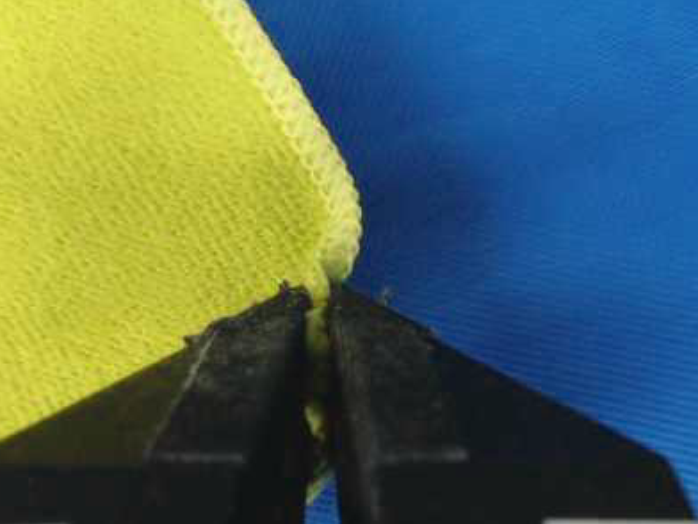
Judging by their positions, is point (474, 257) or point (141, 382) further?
point (474, 257)

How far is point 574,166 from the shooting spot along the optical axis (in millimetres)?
212

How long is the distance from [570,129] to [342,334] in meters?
0.101

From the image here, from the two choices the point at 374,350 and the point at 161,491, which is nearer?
the point at 161,491

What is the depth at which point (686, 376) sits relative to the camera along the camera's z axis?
200mm

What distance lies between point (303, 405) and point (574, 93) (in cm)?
10.6

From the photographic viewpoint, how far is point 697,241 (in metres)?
0.209

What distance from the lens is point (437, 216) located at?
20.5cm

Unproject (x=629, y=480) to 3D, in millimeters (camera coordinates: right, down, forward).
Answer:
(20, 16, 83)

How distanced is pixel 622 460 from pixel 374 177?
0.123 metres

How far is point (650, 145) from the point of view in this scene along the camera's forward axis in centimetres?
21.4

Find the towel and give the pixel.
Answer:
(6,179)

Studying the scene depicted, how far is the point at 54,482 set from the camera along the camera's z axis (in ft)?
0.268

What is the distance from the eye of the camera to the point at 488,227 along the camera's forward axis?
0.206 metres

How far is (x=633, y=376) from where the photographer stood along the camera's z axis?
0.653ft

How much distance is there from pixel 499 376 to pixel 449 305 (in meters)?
0.090

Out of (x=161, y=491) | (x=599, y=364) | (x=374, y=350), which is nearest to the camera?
(x=161, y=491)

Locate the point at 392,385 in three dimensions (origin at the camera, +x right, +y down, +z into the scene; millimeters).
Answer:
(4, 11, 107)
